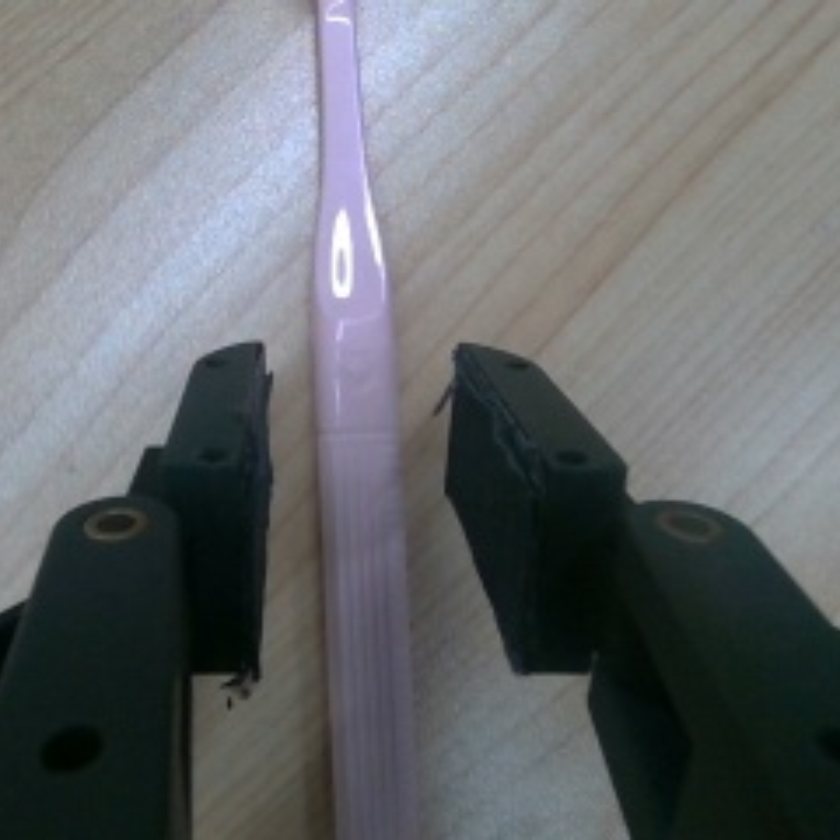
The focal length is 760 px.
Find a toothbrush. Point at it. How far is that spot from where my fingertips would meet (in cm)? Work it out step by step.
Where the fingertips would meet: at (379, 433), depth ≈ 11.2 cm
Toothbrush: at (369, 691), depth ≈ 12.1 cm
Forward = object depth - fingertip depth = 12.1 - 11.2 = 0.9 cm
Right of the fingertips ≈ -0.1 cm
Down from the fingertips ≈ 4.1 cm
Total distance = sqrt(forward^2 + right^2 + down^2) = sqrt(0.9^2 + (-0.1)^2 + 4.1^2) = 4.2 cm
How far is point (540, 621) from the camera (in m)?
0.080
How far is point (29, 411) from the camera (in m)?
0.121
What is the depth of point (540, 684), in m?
0.125
